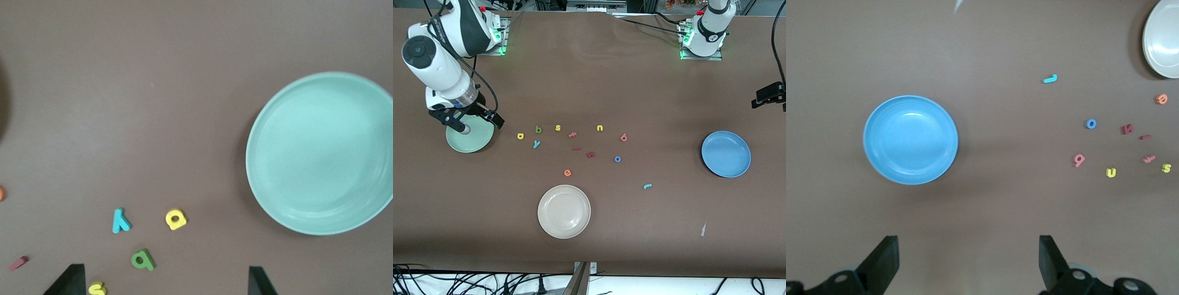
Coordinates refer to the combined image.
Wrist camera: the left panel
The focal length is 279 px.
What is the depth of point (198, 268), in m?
0.40
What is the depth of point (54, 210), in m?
0.39
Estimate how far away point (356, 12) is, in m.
0.33
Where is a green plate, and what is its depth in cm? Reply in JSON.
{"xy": [329, 152], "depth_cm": 35.7}
